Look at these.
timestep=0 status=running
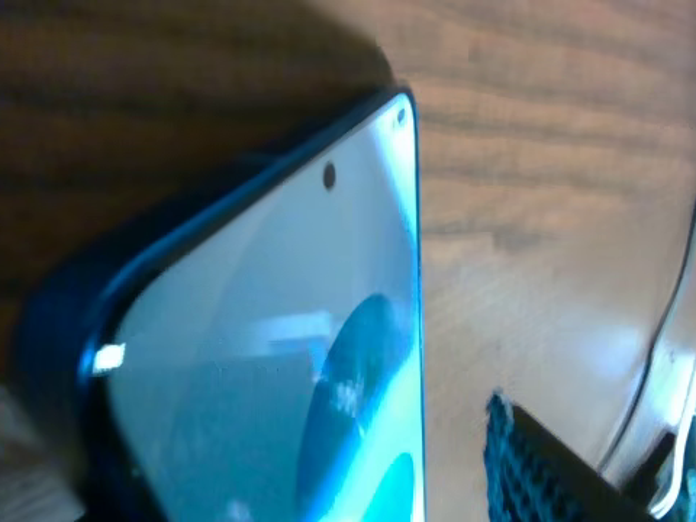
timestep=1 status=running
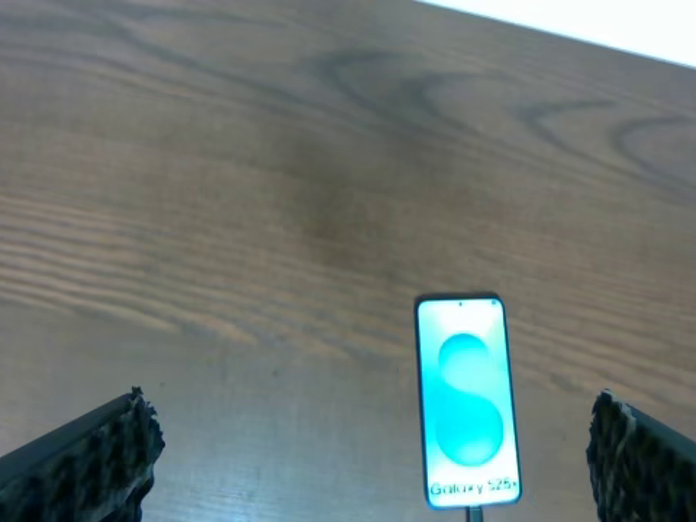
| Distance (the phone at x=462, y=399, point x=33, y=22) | 48 cm |
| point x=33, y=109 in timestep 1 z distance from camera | 40 cm |
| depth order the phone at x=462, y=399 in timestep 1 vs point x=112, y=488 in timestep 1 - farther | the phone at x=462, y=399 in timestep 1 |
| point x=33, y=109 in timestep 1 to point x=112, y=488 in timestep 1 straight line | 41 cm |
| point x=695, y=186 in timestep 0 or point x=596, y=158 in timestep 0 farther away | point x=695, y=186 in timestep 0 |
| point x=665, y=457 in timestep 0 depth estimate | 54 cm |
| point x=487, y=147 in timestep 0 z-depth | 12 cm |
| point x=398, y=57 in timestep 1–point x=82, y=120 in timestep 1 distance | 28 cm |
